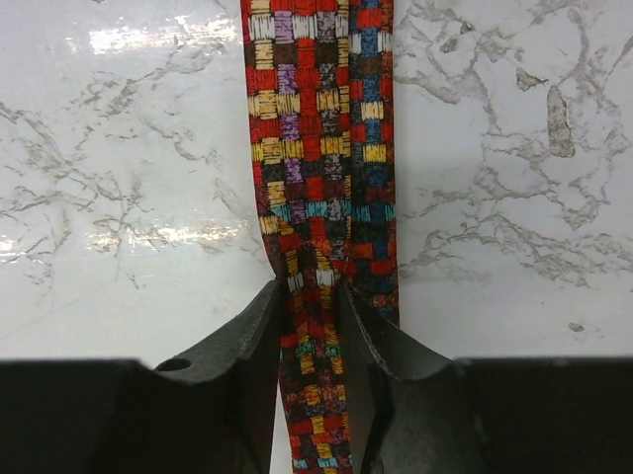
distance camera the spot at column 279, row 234 Its depth is about 13.8 cm.
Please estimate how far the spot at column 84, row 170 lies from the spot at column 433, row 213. Estimated: 13.1 cm.
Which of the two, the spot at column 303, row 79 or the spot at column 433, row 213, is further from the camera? The more distant is the spot at column 433, row 213.
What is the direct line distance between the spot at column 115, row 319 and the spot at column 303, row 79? Around 12.0 cm.
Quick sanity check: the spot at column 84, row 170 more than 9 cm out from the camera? yes
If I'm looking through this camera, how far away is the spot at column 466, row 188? About 14.6 cm from the camera.
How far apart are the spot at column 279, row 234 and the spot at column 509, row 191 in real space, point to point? About 8.9 cm, straight-line.
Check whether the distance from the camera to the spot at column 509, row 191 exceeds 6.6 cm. yes
